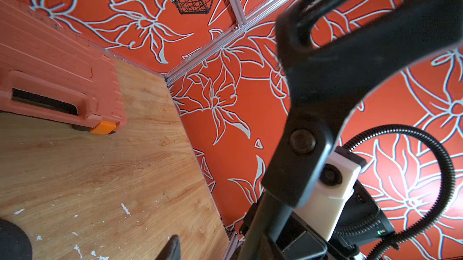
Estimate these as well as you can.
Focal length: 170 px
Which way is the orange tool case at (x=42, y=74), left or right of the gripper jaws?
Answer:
Left
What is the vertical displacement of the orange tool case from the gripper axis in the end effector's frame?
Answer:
Up: 57 mm
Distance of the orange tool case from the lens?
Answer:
278 mm
